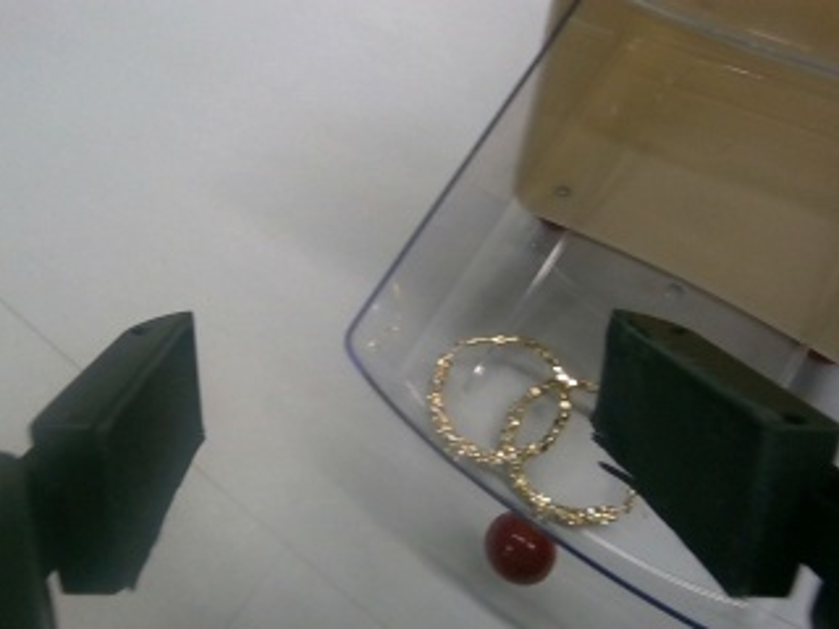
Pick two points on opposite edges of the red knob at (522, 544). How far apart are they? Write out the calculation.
True size ~ 1.5 cm
Edge pixels: (501, 574), (535, 527)
Size in the image = sqrt((535 - 501)**2 + (574 - 527)**2) = 58 px
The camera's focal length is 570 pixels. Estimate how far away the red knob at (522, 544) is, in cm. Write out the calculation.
Depth = focal length * true size / size in the image = 570 * 1.5 / 58 = 14.7 cm
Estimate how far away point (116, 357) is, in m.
0.081
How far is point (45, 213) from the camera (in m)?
0.256
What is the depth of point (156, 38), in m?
0.308
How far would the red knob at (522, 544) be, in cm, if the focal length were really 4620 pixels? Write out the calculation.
Depth = focal length * true size / size in the image = 4620 * 1.5 / 58 = 119.5 cm
